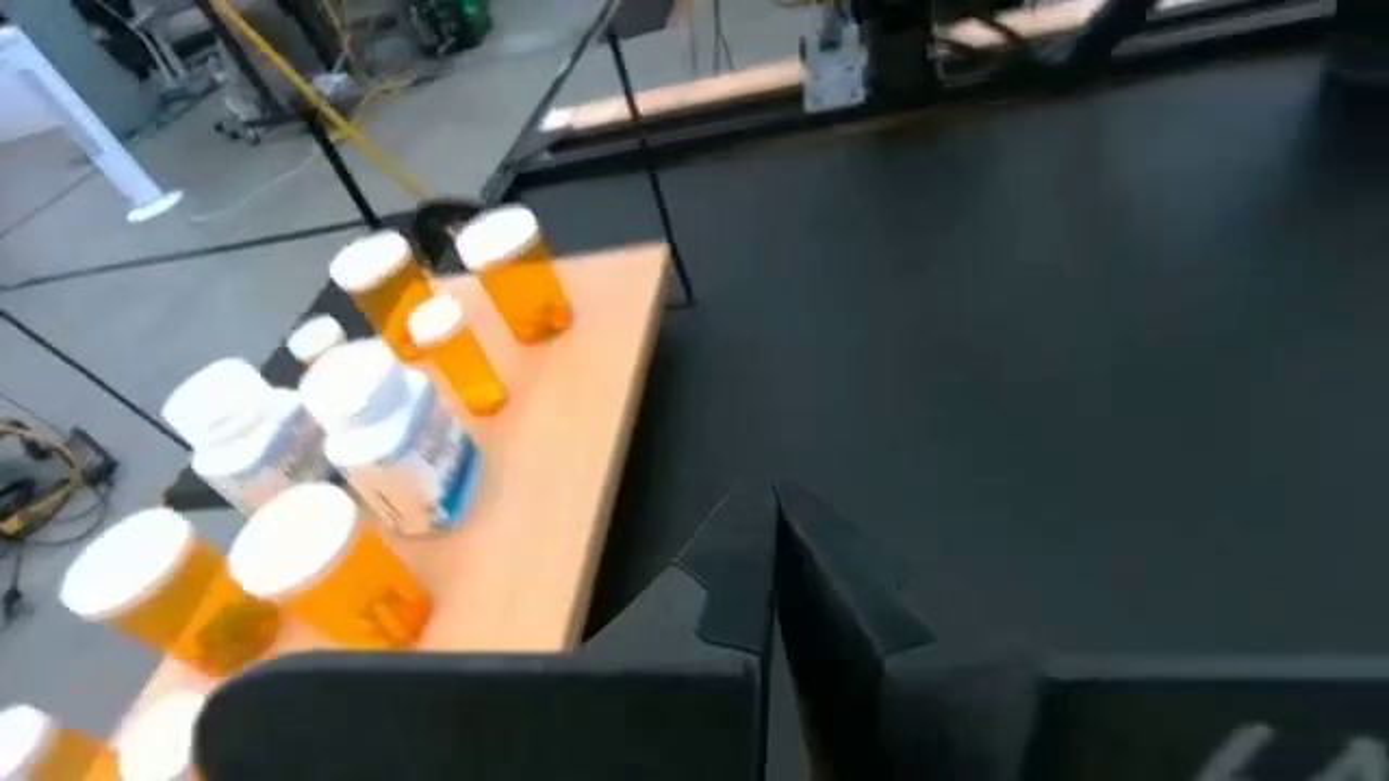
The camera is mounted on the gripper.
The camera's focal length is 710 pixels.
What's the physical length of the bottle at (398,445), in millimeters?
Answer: 94 millimeters
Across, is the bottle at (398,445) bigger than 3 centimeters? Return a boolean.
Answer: True
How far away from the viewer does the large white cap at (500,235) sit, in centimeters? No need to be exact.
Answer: 38 centimeters
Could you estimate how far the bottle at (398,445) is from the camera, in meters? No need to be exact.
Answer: 0.29 meters
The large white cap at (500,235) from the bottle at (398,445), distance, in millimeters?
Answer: 143 millimeters
